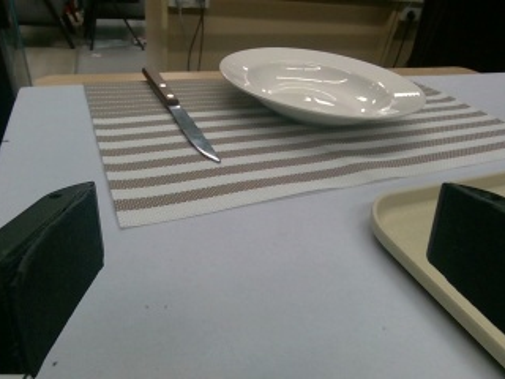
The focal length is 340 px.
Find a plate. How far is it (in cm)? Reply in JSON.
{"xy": [330, 90], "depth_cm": 40.9}
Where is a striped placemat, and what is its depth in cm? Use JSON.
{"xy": [288, 158], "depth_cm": 28.2}
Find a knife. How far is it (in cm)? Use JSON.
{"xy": [185, 122], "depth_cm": 31.4}
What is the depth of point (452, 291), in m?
0.176
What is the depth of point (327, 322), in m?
0.162
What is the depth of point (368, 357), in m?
0.150
